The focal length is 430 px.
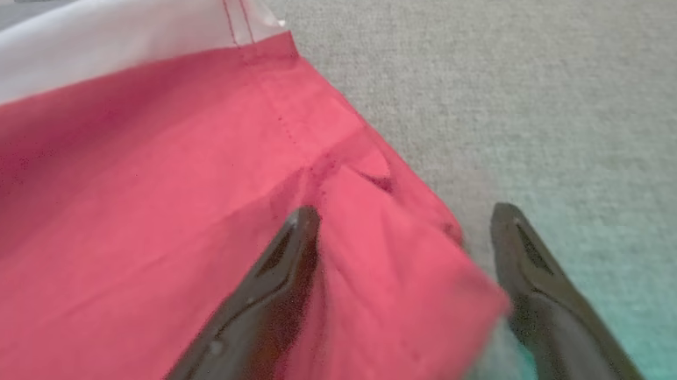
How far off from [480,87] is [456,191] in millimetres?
40

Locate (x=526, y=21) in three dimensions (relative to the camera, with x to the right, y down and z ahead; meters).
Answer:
(0.067, -0.060, 0.145)

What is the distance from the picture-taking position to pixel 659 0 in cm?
14.7

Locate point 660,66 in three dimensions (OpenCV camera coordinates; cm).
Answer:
(10.2, -3.9, 12.3)

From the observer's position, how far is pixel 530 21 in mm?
145

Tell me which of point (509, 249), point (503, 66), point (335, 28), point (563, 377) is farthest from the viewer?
point (335, 28)

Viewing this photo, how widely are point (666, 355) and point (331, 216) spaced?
7.7 cm

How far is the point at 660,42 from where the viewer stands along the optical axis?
0.131m

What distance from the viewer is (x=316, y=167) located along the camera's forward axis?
115 mm

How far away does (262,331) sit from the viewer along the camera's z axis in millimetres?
80

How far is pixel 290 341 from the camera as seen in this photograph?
0.089 metres

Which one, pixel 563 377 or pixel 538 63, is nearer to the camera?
pixel 563 377

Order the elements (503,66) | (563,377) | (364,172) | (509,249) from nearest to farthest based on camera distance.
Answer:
1. (563,377)
2. (509,249)
3. (364,172)
4. (503,66)

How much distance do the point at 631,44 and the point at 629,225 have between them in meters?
0.074

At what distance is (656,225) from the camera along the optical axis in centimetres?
9.3

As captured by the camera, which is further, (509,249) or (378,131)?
(378,131)

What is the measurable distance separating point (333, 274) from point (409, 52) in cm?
8.2

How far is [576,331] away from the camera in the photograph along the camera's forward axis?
6.9 centimetres

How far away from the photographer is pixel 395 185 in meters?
0.106

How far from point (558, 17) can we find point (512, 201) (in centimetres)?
8.7

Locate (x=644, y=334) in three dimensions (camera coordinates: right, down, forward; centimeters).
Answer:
(6.3, 3.0, 8.1)

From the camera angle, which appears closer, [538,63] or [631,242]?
[631,242]

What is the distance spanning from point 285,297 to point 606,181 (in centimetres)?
8.3
